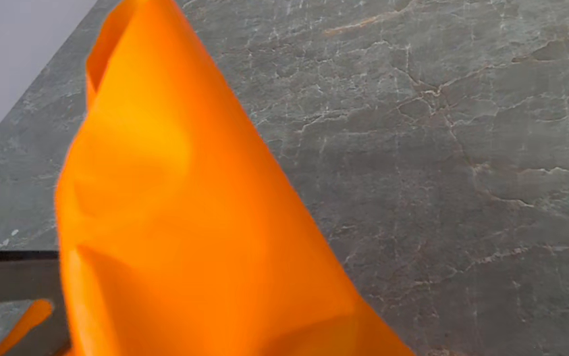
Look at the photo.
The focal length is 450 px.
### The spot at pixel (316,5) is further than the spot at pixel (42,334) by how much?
0.251 metres

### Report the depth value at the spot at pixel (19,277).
0.168 metres

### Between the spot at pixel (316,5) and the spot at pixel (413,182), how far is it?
0.217 metres

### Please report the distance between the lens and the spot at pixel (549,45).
0.262 metres

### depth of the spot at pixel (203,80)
0.116 metres

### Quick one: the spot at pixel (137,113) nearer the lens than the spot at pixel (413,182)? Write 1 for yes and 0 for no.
1

